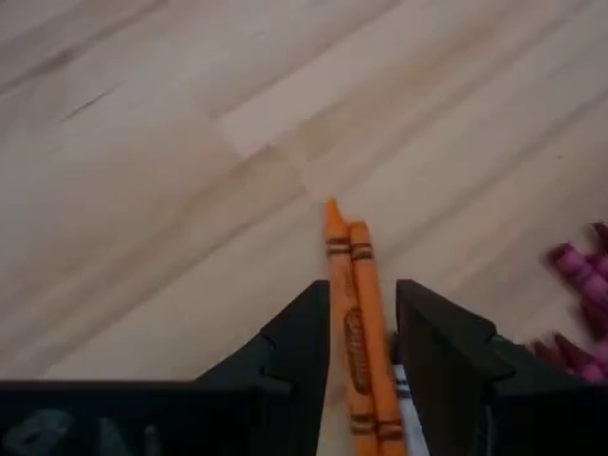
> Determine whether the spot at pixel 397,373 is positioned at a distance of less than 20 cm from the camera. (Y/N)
Y
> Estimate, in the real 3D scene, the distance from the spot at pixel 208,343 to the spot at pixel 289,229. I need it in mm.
51 mm
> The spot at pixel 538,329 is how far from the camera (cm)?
14.4 cm
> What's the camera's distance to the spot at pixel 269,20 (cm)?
19.0 cm
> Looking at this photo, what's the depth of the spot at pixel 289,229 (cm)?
16.0 cm
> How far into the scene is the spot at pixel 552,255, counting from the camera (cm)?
15.3 cm
